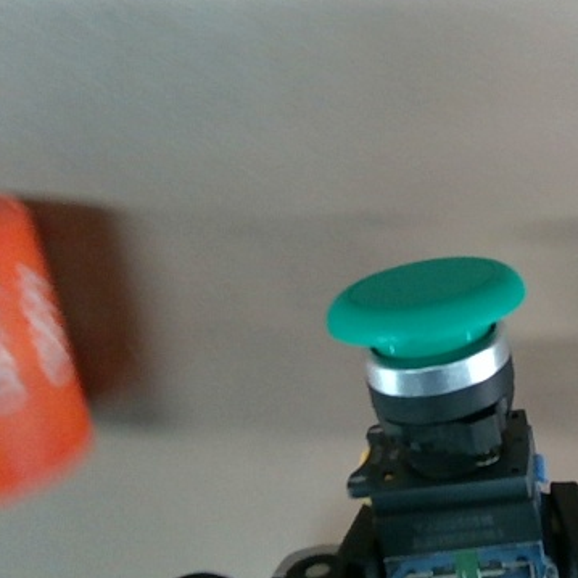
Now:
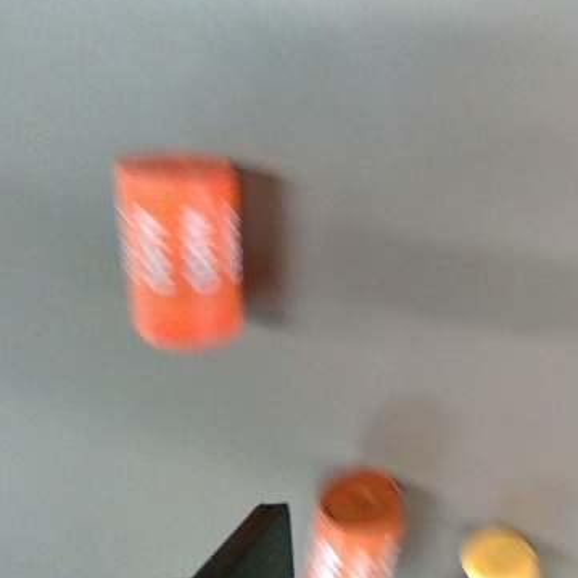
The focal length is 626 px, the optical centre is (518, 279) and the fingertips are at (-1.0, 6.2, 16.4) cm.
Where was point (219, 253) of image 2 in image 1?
[19, 347]
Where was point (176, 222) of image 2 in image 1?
out of view
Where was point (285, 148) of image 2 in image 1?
[105, 164]
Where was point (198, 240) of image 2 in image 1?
out of view
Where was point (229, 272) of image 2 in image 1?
[45, 370]
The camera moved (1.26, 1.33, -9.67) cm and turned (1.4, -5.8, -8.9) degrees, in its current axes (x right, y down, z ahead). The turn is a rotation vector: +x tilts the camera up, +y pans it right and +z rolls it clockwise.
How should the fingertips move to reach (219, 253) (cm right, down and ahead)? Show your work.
In image 1: (19, 347)
Lens distortion: small
Corrected for the turn = (19, 347) rotated by (-1.4, 5.8, 8.9) degrees = (109, 289)
Shift in x = 109 - 219 = -110 px
Pixels from centre = 109 - 518 = -409 px
Depth = (focal length · move right - pixels from centre · move ahead) / shift = (626 · 1.26 - (-409) · (-9.67)) / (-110) = (788.76 - 3955.03) / (-110) = -3166.27 / (-110) = 28.8 cm
Right of the camera = (x - centre x) · depth / focal length = (219 - 518) · 28.8 / 626 = -13.8 cm
Down from the camera = (y - centre y) · depth / focal length = (253 - 279) · 28.8 / 626 = -1.2 cm
Offset = (right, down, depth) - fingertips = (-13.8, -1.2, 28.8) - (-1.0, 6.2, 16.4) = (-12.8, -7.4, 12.4) cm
Between the fingers? no
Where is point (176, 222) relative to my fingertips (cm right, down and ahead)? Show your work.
In image 1: out of view, so can't triangulate
Estimated depth ≈ 26.5 cm
Right of the camera = (x - centre x) · depth / focal length = (176 - 518) · 26.5 / 626 = -14.5 cm
Down from the camera = (y - centre y) · depth / focal length = (222 - 279) · 26.5 / 626 = -2.4 cm
Offset = (right, down, depth) - fingertips = (-14.5, -2.4, 26.5) - (-1.0, 6.2, 16.4) = (-13.5, -8.6, 10.1) cm
Between the fingers? no
